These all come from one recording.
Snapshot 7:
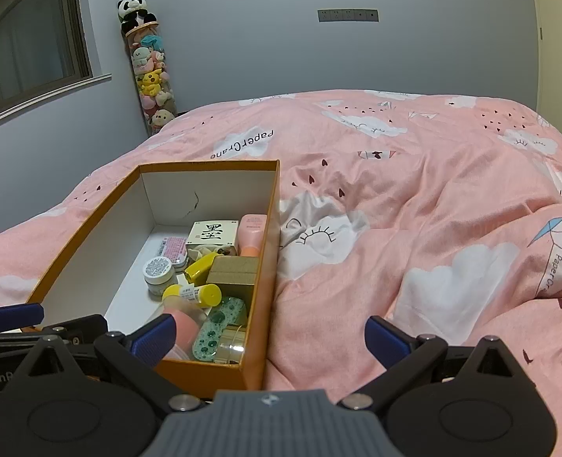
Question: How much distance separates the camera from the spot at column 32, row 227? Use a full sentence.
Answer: From the viewpoint of this photo, the spot at column 32, row 227 is 34.8 centimeters away.

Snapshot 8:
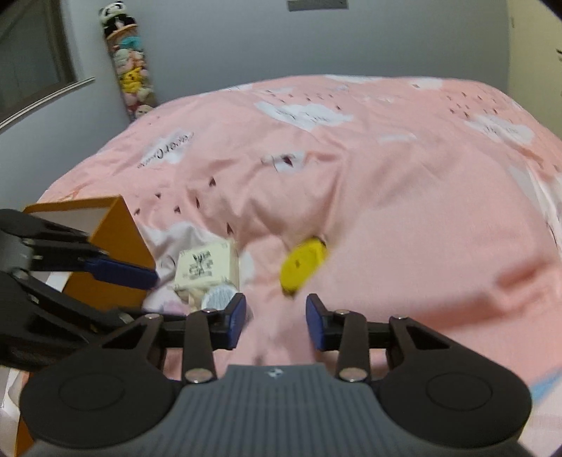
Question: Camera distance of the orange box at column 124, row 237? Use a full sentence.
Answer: Looking through the camera, the orange box at column 124, row 237 is about 24.3 centimeters away.

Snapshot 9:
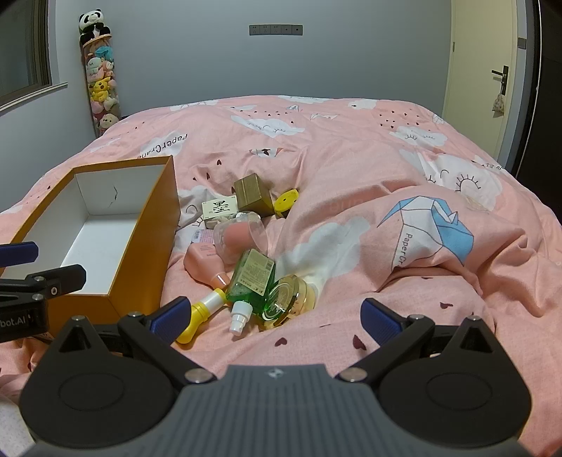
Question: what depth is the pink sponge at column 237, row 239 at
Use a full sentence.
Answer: The distance from the camera to the pink sponge at column 237, row 239 is 34.7 centimeters.

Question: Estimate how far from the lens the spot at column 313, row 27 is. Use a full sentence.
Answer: From the viewpoint of this photo, the spot at column 313, row 27 is 158.0 centimeters away.

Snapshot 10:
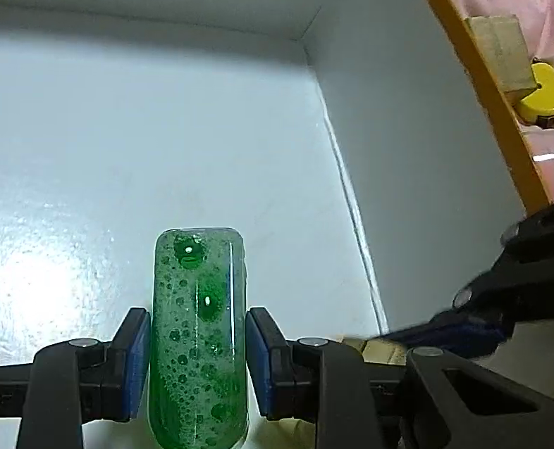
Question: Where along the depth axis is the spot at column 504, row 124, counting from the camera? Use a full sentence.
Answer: The z-distance from the camera to the spot at column 504, row 124 is 18.8 centimeters.

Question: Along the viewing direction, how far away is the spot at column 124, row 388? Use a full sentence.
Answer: The spot at column 124, row 388 sits 10.4 centimeters from the camera.

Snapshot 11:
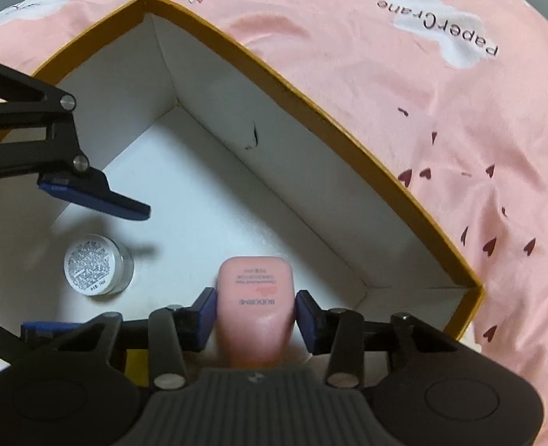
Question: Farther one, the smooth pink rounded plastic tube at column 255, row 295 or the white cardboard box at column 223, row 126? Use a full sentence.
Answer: Between the white cardboard box at column 223, row 126 and the smooth pink rounded plastic tube at column 255, row 295, the one that lies farther from the camera is the white cardboard box.

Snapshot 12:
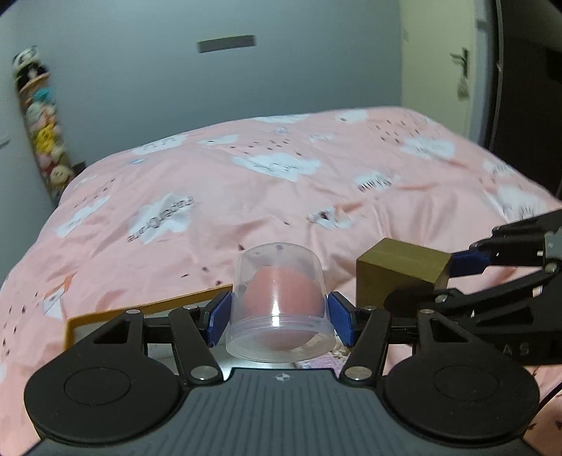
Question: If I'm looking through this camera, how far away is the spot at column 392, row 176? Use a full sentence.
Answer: From the viewpoint of this photo, the spot at column 392, row 176 is 62.7 centimeters away.

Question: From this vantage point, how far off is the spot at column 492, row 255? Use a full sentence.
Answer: The distance from the camera to the spot at column 492, row 255 is 13.6 centimeters.

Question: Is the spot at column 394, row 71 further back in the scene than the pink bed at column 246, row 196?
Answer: yes

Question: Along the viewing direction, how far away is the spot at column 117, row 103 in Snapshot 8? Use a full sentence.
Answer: The camera sees the spot at column 117, row 103 in Snapshot 8 at a depth of 161.0 centimeters.

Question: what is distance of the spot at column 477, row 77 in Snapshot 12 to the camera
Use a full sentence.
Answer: The spot at column 477, row 77 in Snapshot 12 has a depth from the camera of 128.7 centimeters.

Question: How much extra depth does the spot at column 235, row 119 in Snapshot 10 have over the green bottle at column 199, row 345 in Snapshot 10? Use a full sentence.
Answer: With the green bottle at column 199, row 345 in Snapshot 10 set to zero depth, the spot at column 235, row 119 in Snapshot 10 sits at 12.0 centimeters.

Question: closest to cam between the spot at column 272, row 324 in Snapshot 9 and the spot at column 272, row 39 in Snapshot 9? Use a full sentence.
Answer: Between the spot at column 272, row 324 in Snapshot 9 and the spot at column 272, row 39 in Snapshot 9, the one closer to the camera is the spot at column 272, row 324 in Snapshot 9.

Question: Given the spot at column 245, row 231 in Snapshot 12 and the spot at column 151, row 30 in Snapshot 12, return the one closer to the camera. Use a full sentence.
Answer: In the comparison between the spot at column 245, row 231 in Snapshot 12 and the spot at column 151, row 30 in Snapshot 12, the closer to the camera is the spot at column 245, row 231 in Snapshot 12.

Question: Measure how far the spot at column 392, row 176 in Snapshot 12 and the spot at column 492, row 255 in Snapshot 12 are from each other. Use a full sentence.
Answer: distance from the spot at column 392, row 176 in Snapshot 12 to the spot at column 492, row 255 in Snapshot 12 is roughly 53.7 centimeters

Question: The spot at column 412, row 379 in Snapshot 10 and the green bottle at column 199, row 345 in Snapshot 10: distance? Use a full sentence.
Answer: Measured point to point, the spot at column 412, row 379 in Snapshot 10 and the green bottle at column 199, row 345 in Snapshot 10 are 7.7 centimeters apart.

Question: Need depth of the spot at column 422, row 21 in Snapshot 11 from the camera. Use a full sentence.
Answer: The depth of the spot at column 422, row 21 in Snapshot 11 is 26.7 centimeters.

